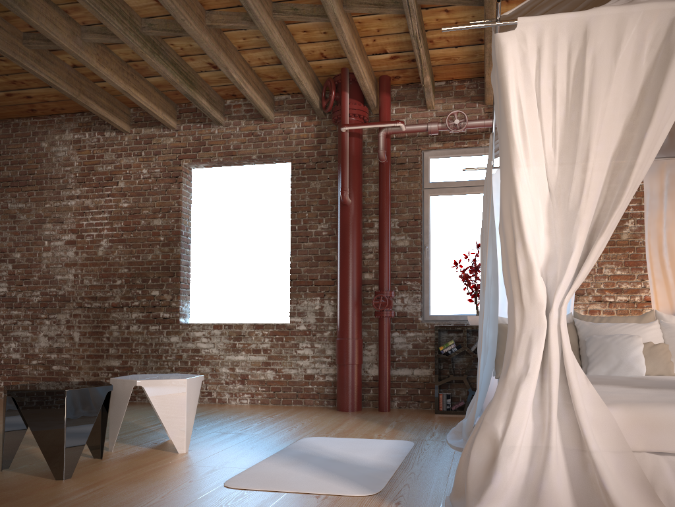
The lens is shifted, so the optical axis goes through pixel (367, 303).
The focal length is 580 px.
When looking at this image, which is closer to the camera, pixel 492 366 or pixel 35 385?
pixel 35 385

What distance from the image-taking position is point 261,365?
6.28 m

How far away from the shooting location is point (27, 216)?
274 inches

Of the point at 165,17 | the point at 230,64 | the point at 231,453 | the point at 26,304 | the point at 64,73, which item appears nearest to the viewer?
the point at 231,453

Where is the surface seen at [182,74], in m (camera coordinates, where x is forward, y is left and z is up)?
(5.60, 1.78, 2.21)

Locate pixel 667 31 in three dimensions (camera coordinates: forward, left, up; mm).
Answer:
(2299, -1185, 1076)

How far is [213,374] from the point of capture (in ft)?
20.9

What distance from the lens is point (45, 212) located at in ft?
22.7

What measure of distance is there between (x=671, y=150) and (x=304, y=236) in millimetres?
3539

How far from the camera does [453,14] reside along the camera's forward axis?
4844 mm

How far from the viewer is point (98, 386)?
3351 millimetres

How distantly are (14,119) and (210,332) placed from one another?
367 centimetres

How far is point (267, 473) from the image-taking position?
3237mm

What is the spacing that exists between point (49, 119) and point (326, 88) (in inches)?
136

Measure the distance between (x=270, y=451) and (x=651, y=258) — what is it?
10.2ft

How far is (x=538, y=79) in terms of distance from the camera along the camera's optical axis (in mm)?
2386

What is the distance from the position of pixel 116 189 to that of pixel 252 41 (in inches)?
102

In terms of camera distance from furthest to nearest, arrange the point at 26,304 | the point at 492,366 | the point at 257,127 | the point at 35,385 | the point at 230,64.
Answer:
the point at 26,304
the point at 257,127
the point at 230,64
the point at 492,366
the point at 35,385

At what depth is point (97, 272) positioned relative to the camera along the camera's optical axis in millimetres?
6740

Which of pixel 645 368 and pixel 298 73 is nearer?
pixel 645 368

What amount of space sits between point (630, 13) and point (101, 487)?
3260 millimetres

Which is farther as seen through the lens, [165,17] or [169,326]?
[169,326]

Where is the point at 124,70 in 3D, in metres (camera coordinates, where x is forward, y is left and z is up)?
(5.66, 2.37, 2.26)
